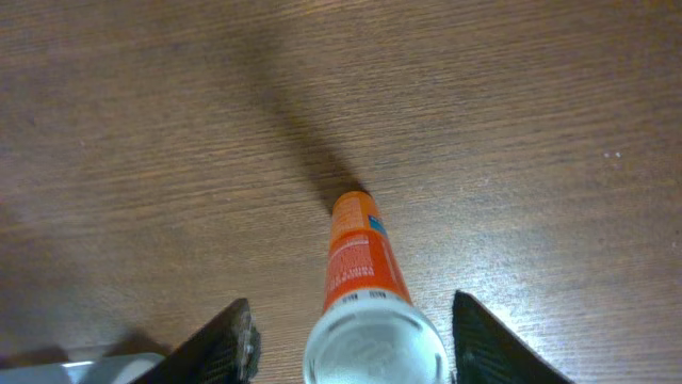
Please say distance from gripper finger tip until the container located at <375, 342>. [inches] About 0.8 inches
